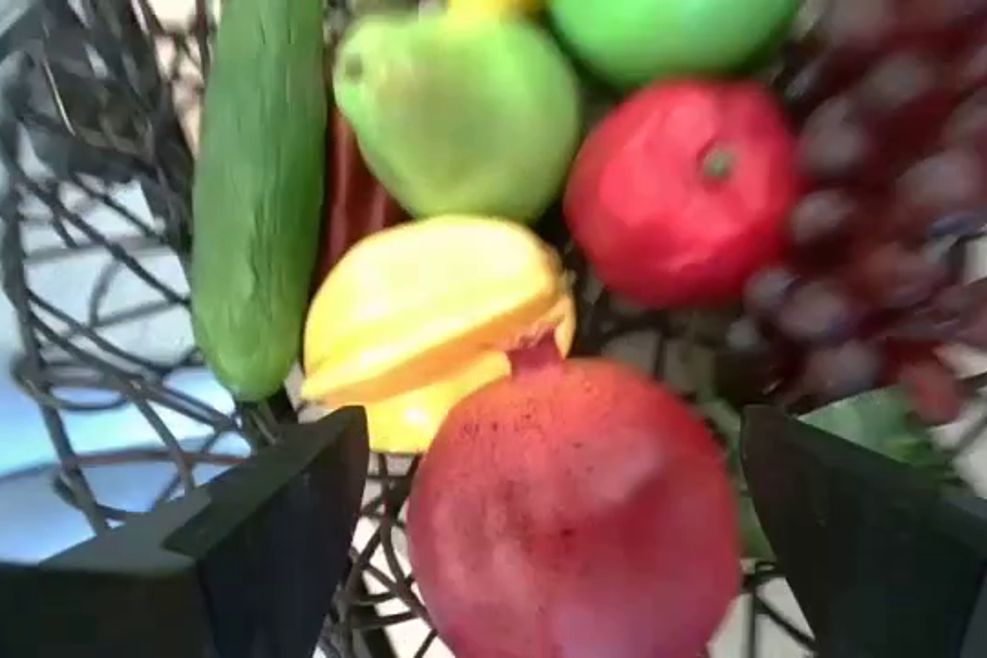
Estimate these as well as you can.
If I tell someone to run a cable straight from the camera to one object, which needs more cable, the red pomegranate-like fruit at (573, 503) or the long green cucumber?
A) the red pomegranate-like fruit
B) the long green cucumber
Answer: B
Suppose the long green cucumber gets flicked horizontally so it leaves the picture as soon as possible. Does it go left or right?
A) right
B) left
Answer: B
If columns are counted from the image's right edge, is the red apple's column number minus the long green cucumber's negative or positive?
A) negative
B) positive
Answer: A
In top-left-origin pixel coordinates, would checking whether the y of the red pomegranate-like fruit at (573, 503) exceeds the y of the green pear return true?
A) no
B) yes
Answer: B
Which of the long green cucumber or the red pomegranate-like fruit at (573, 503) could a straight wire from the camera reach using the shorter length?
A) the long green cucumber
B) the red pomegranate-like fruit
Answer: B
If the wrist camera rolled 180 degrees about its lens axis, on which side of the yellow-orange star-shaped fruit at (424, 313) would the red apple appear, left or right?
A) right
B) left
Answer: B
